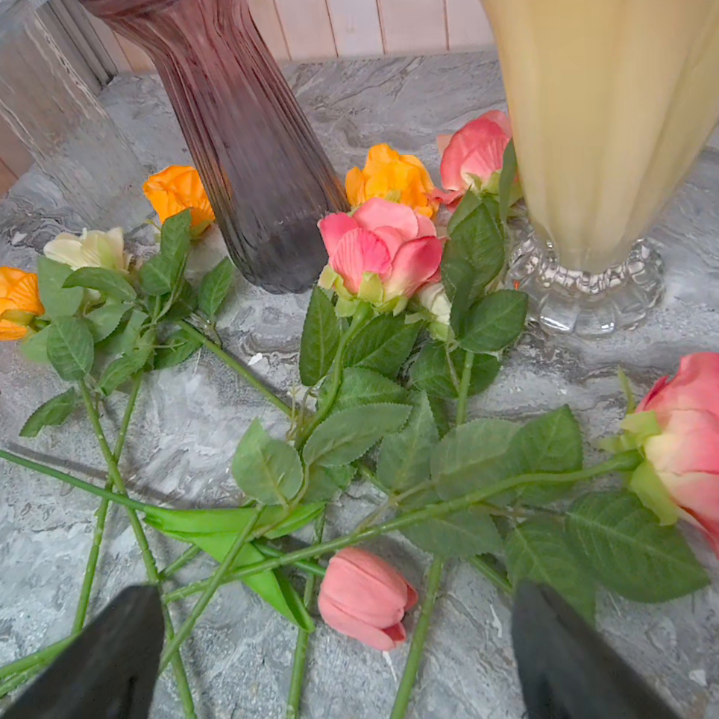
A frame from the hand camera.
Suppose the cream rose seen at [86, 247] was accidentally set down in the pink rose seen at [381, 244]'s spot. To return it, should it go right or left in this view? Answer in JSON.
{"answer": "left"}

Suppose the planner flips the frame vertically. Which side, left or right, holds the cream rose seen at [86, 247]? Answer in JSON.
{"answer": "left"}

